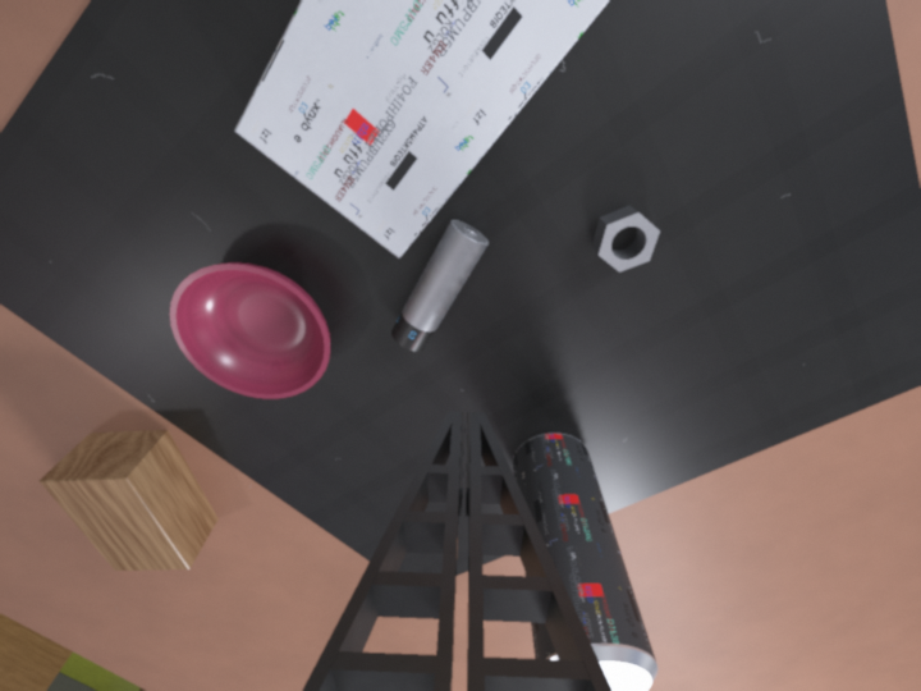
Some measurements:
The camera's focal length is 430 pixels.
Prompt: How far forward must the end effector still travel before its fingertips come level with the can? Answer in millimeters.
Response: Around 32 mm

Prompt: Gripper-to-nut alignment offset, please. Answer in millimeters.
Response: 83 mm to the right, 15 mm up

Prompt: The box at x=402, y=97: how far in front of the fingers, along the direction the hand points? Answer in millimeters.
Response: Around 97 mm

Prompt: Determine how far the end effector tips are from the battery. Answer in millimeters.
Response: Around 102 mm

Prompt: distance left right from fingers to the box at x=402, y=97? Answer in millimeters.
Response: 27 mm to the left

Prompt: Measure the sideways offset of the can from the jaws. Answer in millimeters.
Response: 59 mm to the right

